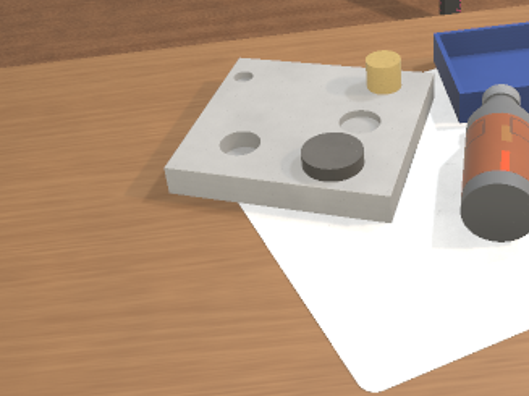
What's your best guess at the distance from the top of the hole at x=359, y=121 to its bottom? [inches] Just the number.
0.3

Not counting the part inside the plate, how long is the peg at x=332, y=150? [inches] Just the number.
0.5

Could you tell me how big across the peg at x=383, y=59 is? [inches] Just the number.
1.2

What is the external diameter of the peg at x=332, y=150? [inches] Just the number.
1.9

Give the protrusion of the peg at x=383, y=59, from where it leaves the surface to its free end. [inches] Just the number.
1.0

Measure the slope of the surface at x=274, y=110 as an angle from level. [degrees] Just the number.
0

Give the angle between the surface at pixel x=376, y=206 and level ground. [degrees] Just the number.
90

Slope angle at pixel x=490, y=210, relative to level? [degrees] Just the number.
90

